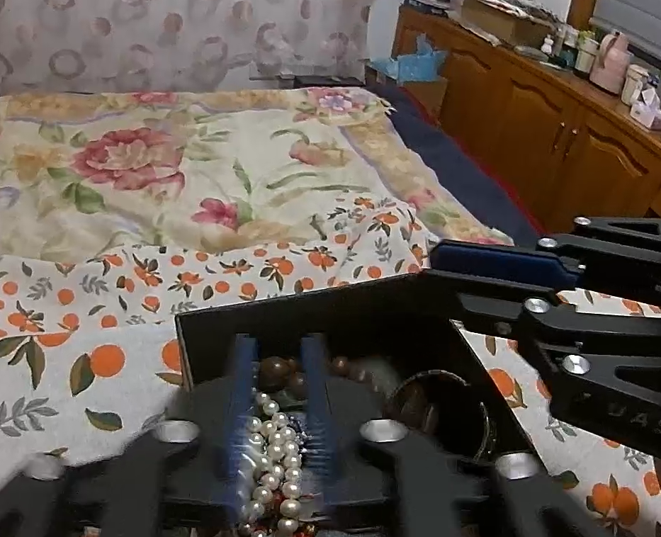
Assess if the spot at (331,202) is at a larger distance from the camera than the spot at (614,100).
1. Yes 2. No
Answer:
2
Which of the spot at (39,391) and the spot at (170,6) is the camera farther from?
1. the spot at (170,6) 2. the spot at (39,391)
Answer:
1
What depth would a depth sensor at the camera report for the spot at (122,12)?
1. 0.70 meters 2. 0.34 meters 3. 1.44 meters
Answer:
3
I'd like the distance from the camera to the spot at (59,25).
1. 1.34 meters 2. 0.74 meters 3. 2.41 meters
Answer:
1
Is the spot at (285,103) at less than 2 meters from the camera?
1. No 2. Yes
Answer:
2
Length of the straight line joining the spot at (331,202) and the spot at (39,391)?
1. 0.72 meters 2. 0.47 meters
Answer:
1
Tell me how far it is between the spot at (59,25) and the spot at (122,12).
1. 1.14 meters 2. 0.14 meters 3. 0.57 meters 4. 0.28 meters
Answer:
4
